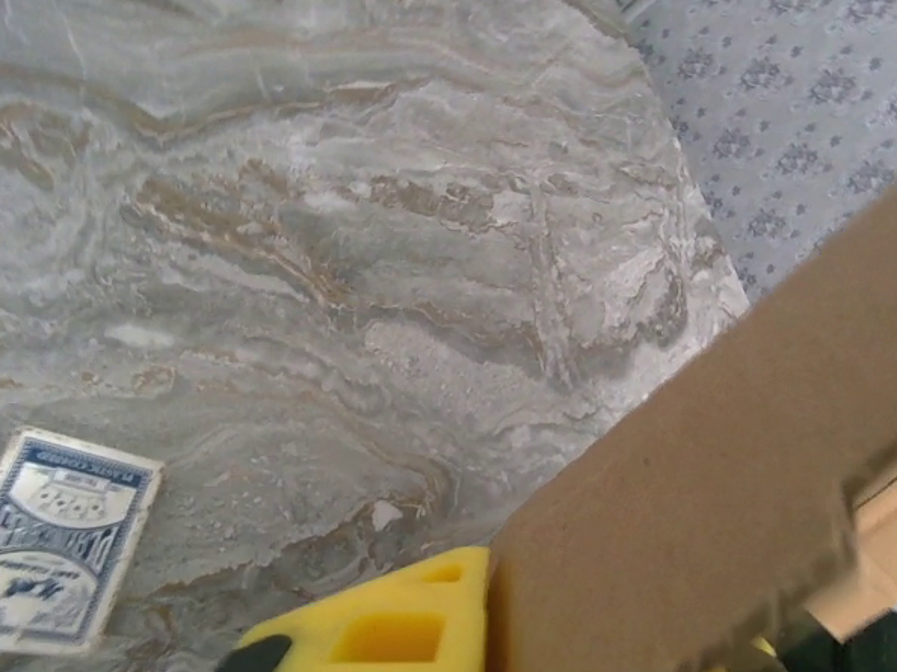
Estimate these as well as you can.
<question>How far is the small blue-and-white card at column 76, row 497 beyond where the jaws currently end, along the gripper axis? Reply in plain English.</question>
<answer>5.8 in more.</answer>
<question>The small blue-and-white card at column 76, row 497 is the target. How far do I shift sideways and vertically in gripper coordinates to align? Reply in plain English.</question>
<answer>Move 7.7 in to the left and 4.2 in down.</answer>
